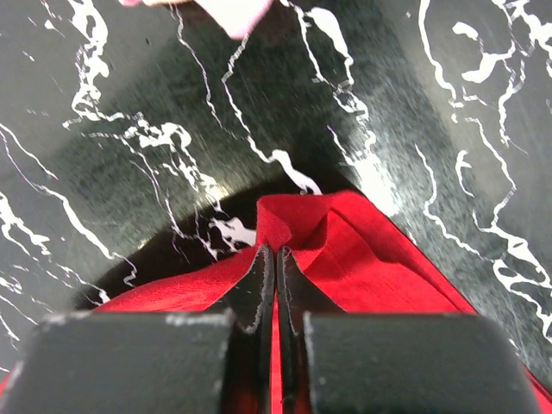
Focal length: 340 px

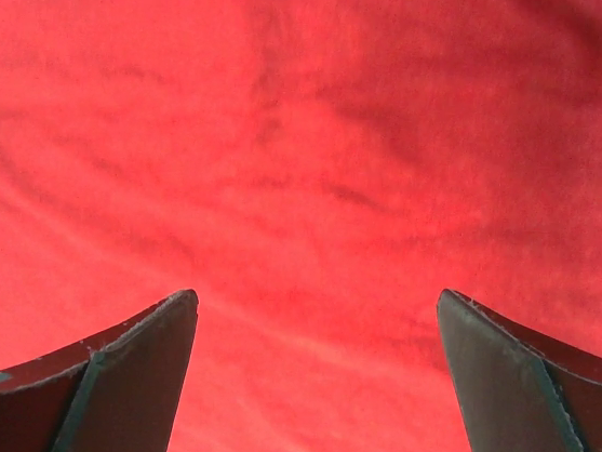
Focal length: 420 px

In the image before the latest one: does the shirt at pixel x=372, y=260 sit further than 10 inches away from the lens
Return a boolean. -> false
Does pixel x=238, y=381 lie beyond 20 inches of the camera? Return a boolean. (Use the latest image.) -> false
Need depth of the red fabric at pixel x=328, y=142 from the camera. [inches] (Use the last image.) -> It's 8.2 inches away.
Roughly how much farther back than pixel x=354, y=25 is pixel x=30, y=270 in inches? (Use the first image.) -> That's about 3.3 inches.
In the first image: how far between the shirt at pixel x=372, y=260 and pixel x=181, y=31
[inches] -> My estimate is 6.5 inches.
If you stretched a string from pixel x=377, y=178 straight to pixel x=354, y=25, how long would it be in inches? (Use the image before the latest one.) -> 3.2 inches or so.
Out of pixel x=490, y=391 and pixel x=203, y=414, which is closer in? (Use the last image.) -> Pixel x=490, y=391 is the nearer one.
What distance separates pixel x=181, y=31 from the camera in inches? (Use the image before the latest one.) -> Somewhere near 6.8 inches.
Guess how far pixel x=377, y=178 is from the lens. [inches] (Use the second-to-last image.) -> The depth is 7.6 inches.
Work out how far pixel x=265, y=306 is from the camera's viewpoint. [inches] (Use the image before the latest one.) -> Depth: 3.3 inches.
